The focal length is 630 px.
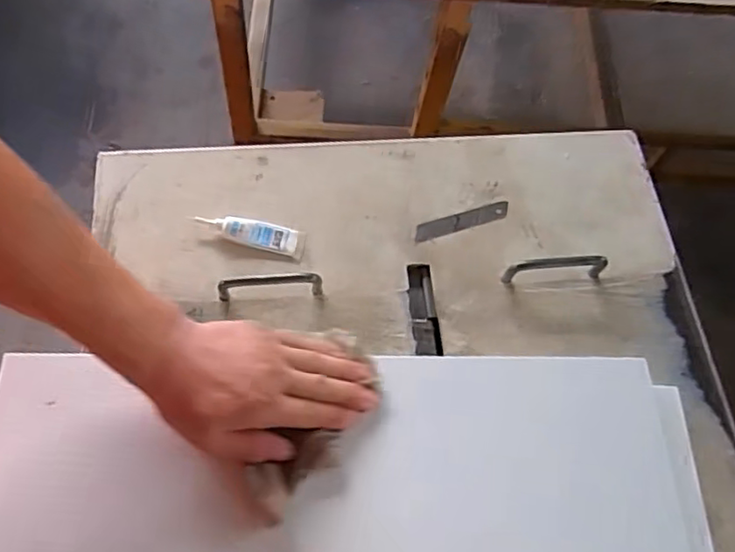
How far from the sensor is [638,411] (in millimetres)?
540

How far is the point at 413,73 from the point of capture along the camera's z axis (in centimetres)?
167.3

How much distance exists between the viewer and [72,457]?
481 millimetres

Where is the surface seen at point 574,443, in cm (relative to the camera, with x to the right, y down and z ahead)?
(16.7, 13.7, 53.3)

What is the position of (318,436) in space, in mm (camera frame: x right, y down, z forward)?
(-40, 125, 491)

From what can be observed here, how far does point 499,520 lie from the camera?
51.8 cm

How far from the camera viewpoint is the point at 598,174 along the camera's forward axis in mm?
676

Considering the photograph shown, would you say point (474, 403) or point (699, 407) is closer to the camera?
point (474, 403)

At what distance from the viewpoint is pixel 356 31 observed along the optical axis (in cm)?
166.3

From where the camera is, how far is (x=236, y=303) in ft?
1.905

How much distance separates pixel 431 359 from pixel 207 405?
0.195 meters

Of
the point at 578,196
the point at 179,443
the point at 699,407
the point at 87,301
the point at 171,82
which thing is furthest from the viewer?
the point at 171,82

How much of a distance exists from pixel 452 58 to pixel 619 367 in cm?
61.2

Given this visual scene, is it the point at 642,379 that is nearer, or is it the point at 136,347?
the point at 136,347

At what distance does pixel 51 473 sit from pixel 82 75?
1.550 metres

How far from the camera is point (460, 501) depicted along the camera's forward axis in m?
0.520

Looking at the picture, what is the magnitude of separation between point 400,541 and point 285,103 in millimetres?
1057

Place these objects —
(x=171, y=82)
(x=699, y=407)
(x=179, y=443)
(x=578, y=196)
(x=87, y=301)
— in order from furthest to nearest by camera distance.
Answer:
(x=171, y=82) → (x=578, y=196) → (x=699, y=407) → (x=179, y=443) → (x=87, y=301)

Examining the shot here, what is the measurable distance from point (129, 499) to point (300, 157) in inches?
14.44

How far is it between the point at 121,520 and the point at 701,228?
1.312m

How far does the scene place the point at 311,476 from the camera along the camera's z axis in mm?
494

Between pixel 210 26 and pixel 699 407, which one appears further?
pixel 210 26

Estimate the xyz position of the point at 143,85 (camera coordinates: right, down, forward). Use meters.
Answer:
(-0.617, -0.524, 1.667)
